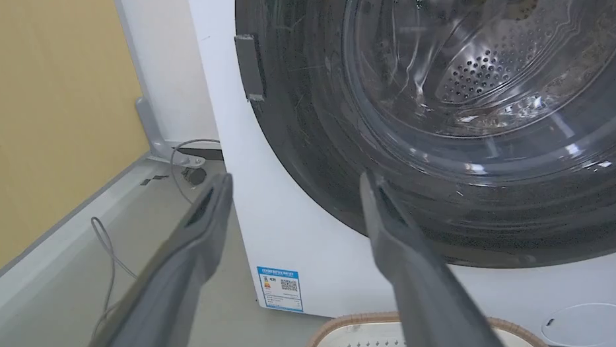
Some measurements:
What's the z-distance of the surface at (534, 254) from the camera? 35.6cm.
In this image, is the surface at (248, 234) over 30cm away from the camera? Yes.
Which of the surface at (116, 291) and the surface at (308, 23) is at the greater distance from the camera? The surface at (116, 291).
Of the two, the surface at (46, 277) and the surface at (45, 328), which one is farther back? The surface at (46, 277).
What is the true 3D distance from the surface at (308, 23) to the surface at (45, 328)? 76.2cm.
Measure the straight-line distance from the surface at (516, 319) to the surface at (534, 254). 17.8cm.
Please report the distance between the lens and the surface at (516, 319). 47.1cm.
